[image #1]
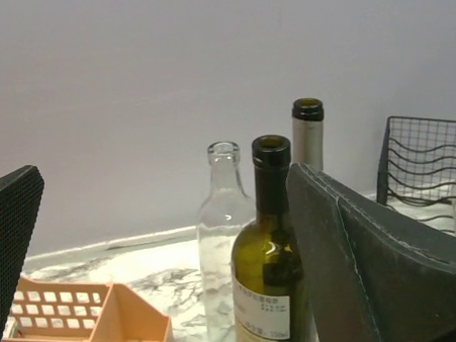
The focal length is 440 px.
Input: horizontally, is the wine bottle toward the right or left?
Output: right
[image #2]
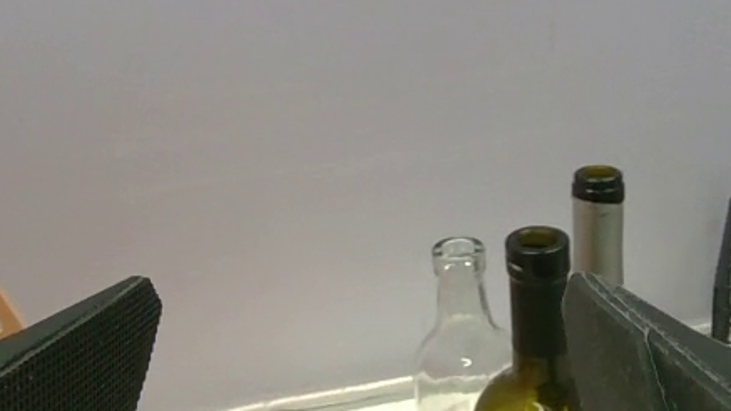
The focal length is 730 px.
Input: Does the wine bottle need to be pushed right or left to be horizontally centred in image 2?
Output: left
